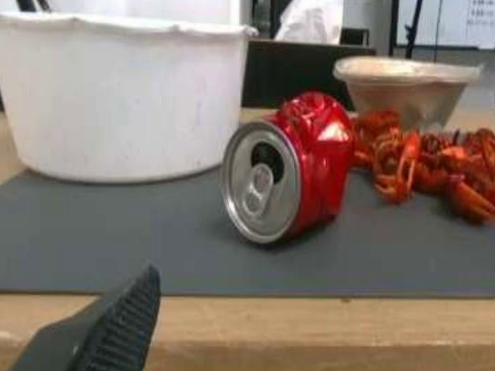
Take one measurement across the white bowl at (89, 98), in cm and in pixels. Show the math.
Actual span ≈ 18.3 cm
Opposite edges: (2, 94), (240, 106)
Span in the image = √((240 − 2)² + (106 − 94)²) = 238 px
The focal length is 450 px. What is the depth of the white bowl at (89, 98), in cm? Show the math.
Depth = focal length × actual span ÷ span in the image = 450 × 18.3 ÷ 238 = 34.6 cm
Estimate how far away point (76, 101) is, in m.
0.312
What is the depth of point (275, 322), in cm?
20.0
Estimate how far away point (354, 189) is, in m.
0.365
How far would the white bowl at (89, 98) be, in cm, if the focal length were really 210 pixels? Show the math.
Depth = focal length × actual span ÷ span in the image = 210 × 18.3 ÷ 238 = 16.1 cm
